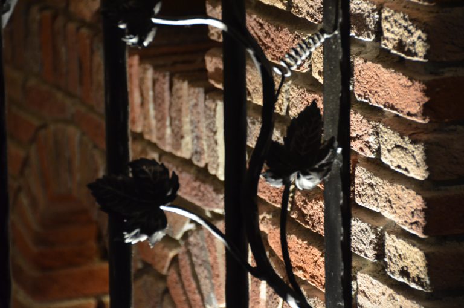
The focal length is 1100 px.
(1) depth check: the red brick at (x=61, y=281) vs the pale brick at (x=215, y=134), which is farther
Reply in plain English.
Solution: the red brick
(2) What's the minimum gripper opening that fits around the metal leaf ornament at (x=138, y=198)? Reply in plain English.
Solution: I'd estimate 0.07 metres.
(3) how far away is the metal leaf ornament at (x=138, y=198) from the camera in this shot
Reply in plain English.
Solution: It's roughly 1.14 metres from the lens.
